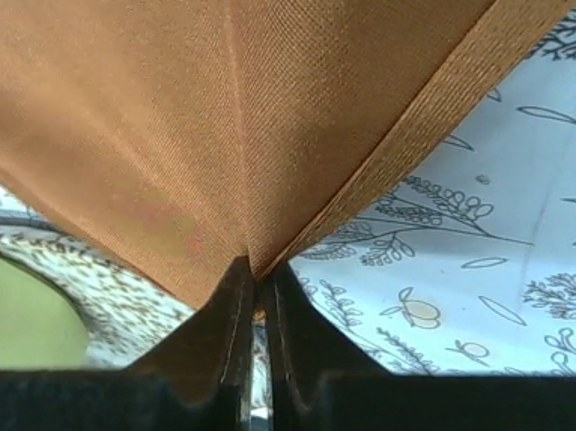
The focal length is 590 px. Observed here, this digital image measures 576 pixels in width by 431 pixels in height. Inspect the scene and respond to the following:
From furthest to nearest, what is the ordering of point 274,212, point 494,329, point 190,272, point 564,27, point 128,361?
point 128,361 > point 190,272 > point 494,329 > point 274,212 > point 564,27

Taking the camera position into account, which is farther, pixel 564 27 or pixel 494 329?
pixel 494 329

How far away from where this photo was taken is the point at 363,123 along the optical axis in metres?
0.11

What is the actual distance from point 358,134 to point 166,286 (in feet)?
0.34

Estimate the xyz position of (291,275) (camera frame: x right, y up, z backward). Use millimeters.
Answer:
(1, -13, -128)

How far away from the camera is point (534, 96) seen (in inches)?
3.90

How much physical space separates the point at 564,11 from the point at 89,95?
0.11 meters

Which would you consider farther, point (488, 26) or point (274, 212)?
point (274, 212)

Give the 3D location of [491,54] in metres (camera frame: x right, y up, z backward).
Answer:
(0.032, 0.026, -0.095)

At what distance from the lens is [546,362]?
15.7 centimetres

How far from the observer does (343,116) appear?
109 millimetres

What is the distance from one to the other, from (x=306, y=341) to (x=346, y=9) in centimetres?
5.3

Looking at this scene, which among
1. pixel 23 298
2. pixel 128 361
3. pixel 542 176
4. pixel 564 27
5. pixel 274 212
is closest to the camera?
pixel 564 27

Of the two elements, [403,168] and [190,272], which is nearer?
[403,168]

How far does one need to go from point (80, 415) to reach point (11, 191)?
0.17 m

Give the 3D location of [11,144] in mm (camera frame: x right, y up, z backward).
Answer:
(-85, 22, -178)

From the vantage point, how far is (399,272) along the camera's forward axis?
152 millimetres

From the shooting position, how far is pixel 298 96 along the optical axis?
10.7cm

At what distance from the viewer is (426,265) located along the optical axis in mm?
145

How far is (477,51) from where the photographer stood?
0.10m

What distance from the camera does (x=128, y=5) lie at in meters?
0.12

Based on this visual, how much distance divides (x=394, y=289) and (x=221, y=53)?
3.12 inches

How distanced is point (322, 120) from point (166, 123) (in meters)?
0.05
